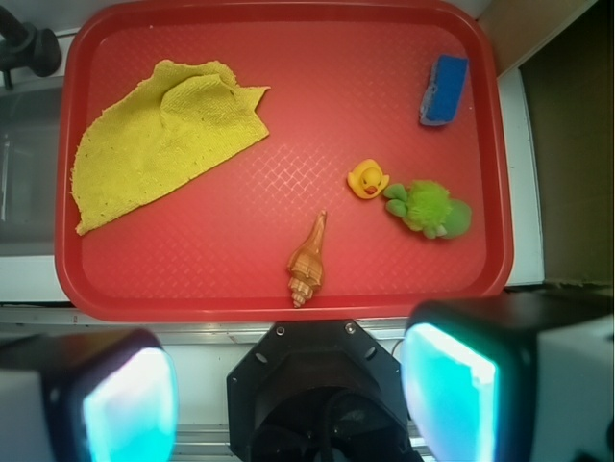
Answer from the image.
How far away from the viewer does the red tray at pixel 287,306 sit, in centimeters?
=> Approximately 26.3 centimeters.
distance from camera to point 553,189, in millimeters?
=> Roughly 281 millimeters from the viewpoint.
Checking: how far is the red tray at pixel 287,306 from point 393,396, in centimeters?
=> Estimated: 11.4 centimeters.
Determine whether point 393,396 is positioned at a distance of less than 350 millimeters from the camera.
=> Yes
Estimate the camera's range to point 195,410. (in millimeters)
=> Depth: 277 millimeters.
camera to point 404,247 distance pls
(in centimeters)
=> The camera is 28.3 centimeters from point 404,247.
